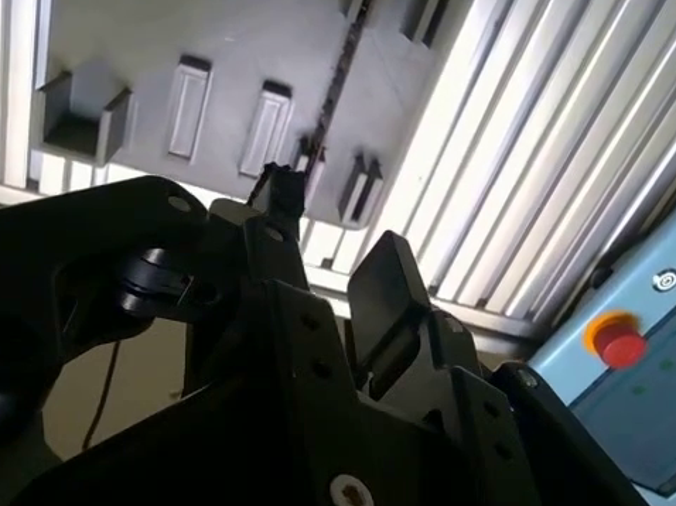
Compute the depth of the point at x=187, y=194 in camera coordinates.
Answer:
10.8 cm.
Depth ordering question: the ram at x=337, y=81 in front of the point at x=184, y=419 relative to the camera? (Y/N)
Answer:
N.
Need depth of the point at x=106, y=126 from the camera.
Answer:
28.6 cm.
Please report the distance between the lens and the point at x=433, y=393.
Answer:
9.7 cm.
